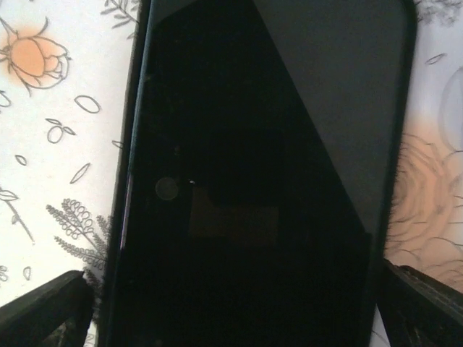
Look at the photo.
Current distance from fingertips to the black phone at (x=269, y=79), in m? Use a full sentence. The black phone at (x=269, y=79) lies roughly 0.062 meters from the fingertips.
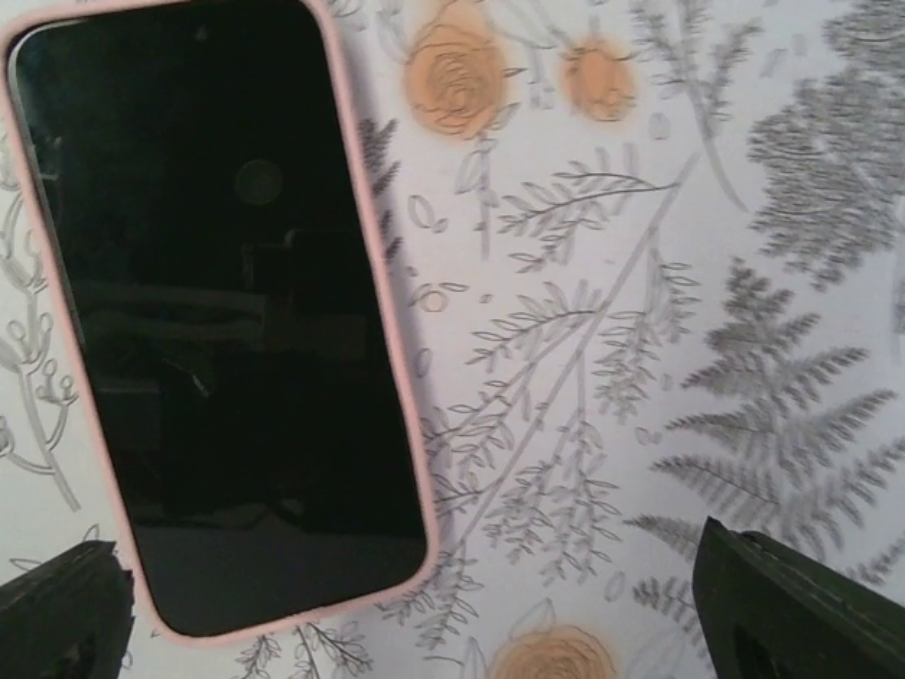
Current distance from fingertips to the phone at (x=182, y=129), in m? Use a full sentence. The phone at (x=182, y=129) lies roughly 0.110 meters from the fingertips.
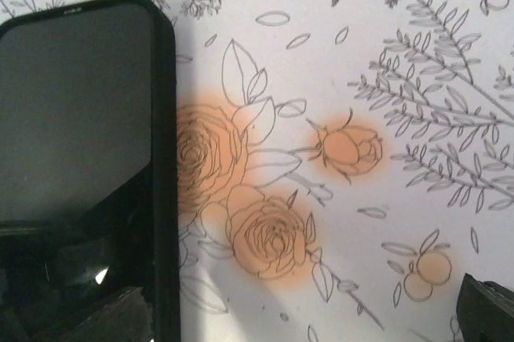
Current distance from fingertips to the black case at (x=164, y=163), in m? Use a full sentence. The black case at (x=164, y=163) lies roughly 0.067 meters from the fingertips.
